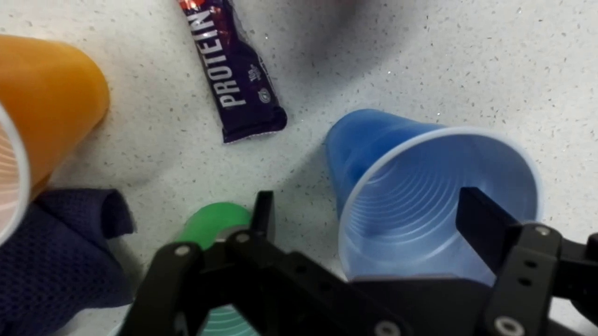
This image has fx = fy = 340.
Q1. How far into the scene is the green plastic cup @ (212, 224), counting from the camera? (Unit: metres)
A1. 0.229 m

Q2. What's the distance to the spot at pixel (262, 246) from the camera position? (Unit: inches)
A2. 4.4 in

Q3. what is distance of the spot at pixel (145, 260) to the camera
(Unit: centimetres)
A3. 27.1 cm

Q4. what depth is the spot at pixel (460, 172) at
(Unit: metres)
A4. 0.196 m

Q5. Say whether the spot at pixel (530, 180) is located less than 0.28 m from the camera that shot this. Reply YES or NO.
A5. YES

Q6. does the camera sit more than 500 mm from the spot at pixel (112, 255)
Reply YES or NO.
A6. NO

